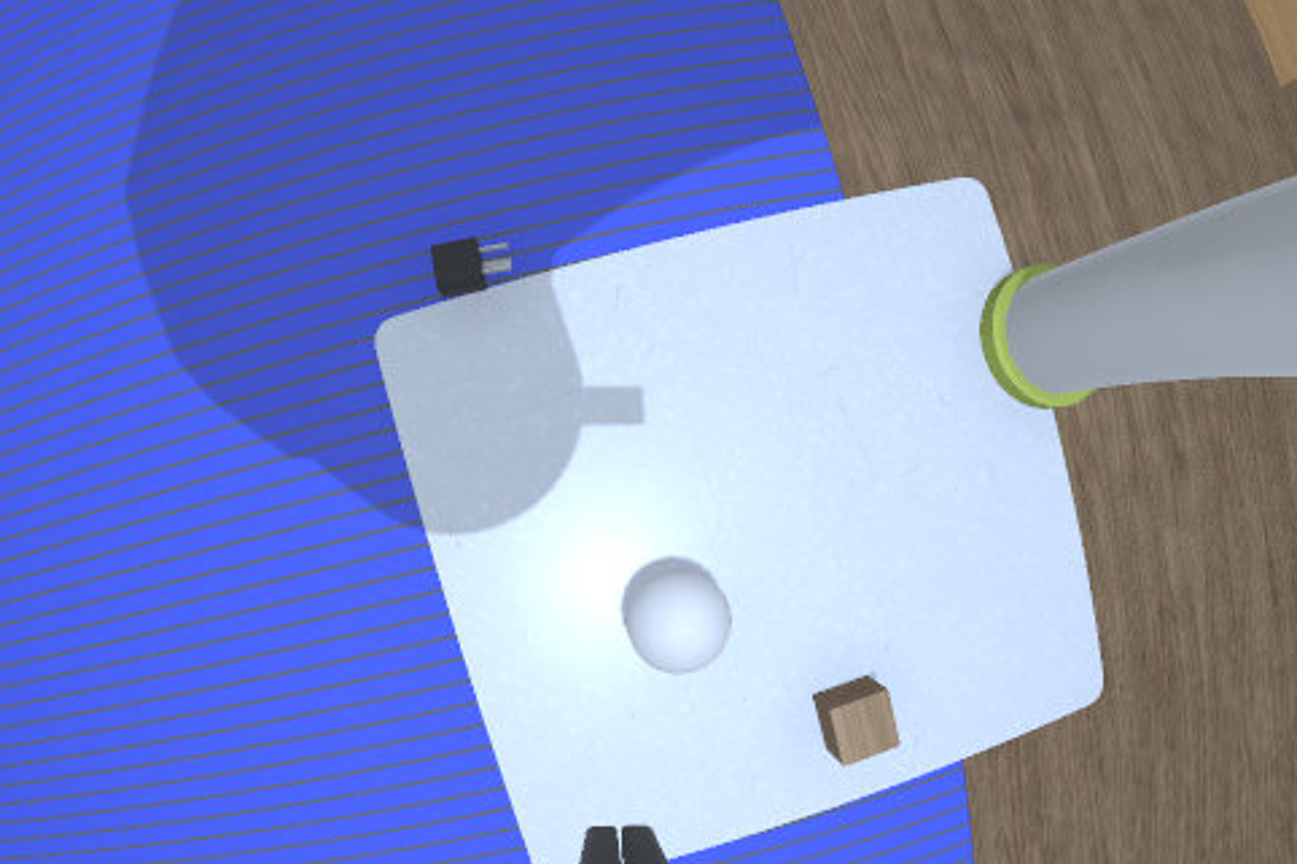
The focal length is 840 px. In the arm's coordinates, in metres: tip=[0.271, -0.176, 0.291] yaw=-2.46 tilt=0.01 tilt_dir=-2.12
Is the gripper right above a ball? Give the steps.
Ball: pixel (679, 620)
Where the gripper would land: (586, 598)
Error right in the picture ≈ 0.045 m
Error up in the picture ≈ -0.003 m
Picture right, in the arm's axes = (cos(yaw), sin(yaw)) = (cos(-2.46), sin(-2.46)) = (-0.777, -0.630)
Picture up, in the arm's axes = (-sin(yaw), cos(yaw)) = (0.630, -0.777)
Move = error right × picture right + error up × picture up = 0.045 × (-0.777, -0.630) + (-0.003) × (0.630, -0.777) = (-0.037, -0.026) m
Target = tip + move = (0.271, -0.176) + (-0.037, -0.026) = (0.234, -0.202) m
Length of the move = √((-0.037)² + (-0.026)²) = 0.045 m
Lined up (within 0.02 m)? 0.045 ≥ 0.02, so no
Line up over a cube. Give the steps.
Cube: pixel (857, 720)
Where the gripper would land: (586, 598)
Error right in the picture ≈ 0.150 m
Error up in the picture ≈ -0.068 m
Picture right, in the arm's axes = (cos(yaw), sin(yaw)) = (cos(-2.46), sin(-2.46)) = (-0.777, -0.630)
Picture up, in the arm's axes = (-sin(yaw), cos(yaw)) = (0.630, -0.777)
Move = error right × picture right + error up × picture up = 0.150 × (-0.777, -0.630) + (-0.068) × (0.630, -0.777) = (-0.159, -0.042) m
Target = tip + move = (0.271, -0.176) + (-0.159, -0.042) = (0.112, -0.218) m
Length of the move = √((-0.159)² + (-0.042)²) = 0.164 m
Lined up already (within 0.02 m)? 0.164 ≥ 0.02, so no
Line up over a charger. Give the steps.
Charger: pixel (464, 267)
Where the gripper would land: (586, 598)
Error right in the picture ≈ -0.065 m
Error up in the picture ≈ 0.182 m
Picture right, in the arm's axes = (cos(yaw), sin(yaw)) = (cos(-2.46), sin(-2.46)) = (-0.777, -0.630)
Picture up, in the arm's axes = (-sin(yaw), cos(yaw)) = (0.630, -0.777)
Move = error right × picture right + error up × picture up = -0.065 × (-0.777, -0.630) + 0.182 × (0.630, -0.777) = (0.165, -0.100) m
Target = tip + move = (0.271, -0.176) + (0.165, -0.100) = (0.436, -0.276) m
Length of the move = √(0.165² + (-0.100)²) = 0.193 m
Lined up already (within 0.02 m)? 0.193 ≥ 0.02, so no
